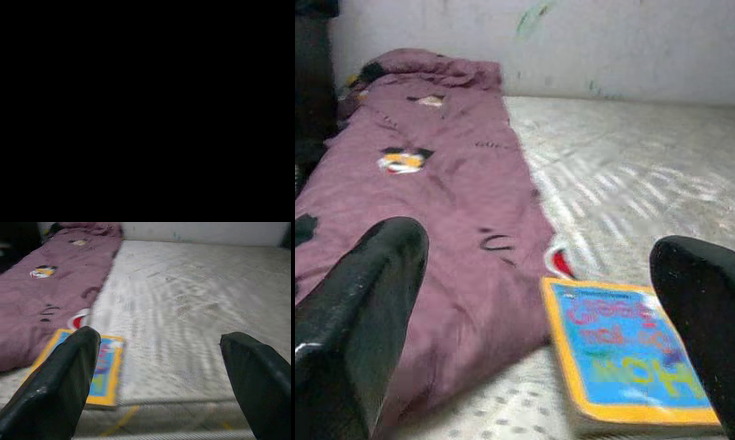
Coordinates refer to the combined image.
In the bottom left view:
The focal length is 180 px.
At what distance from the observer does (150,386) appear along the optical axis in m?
0.365

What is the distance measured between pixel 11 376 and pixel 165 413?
0.308 meters

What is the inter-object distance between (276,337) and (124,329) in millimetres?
421

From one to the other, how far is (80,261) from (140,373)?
2.280ft

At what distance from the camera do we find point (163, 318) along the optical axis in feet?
1.829

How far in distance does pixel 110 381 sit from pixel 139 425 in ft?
0.315

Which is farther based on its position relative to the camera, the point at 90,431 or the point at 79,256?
the point at 79,256

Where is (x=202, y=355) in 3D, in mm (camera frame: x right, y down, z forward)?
(138, 63, 438)

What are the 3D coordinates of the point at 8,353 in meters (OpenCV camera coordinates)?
(-0.267, 0.047, 0.362)

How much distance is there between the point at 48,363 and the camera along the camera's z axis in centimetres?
6.4

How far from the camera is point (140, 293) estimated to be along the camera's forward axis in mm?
687

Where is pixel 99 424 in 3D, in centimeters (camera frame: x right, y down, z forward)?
(-8.0, 16.8, 32.7)

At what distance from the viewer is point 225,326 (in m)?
0.538

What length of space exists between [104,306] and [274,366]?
22.32 inches

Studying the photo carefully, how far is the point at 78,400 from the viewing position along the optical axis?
0.242 ft

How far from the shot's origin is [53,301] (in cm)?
55.7

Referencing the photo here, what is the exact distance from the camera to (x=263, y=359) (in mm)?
68

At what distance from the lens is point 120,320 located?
53.7 centimetres

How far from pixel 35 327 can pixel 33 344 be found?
46 mm

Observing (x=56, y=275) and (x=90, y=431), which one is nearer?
(x=90, y=431)

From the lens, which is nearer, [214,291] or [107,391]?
[107,391]

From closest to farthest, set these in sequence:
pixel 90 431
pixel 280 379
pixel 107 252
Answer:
pixel 280 379 < pixel 90 431 < pixel 107 252

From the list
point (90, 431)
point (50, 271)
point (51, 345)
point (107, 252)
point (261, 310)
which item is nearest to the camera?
point (90, 431)
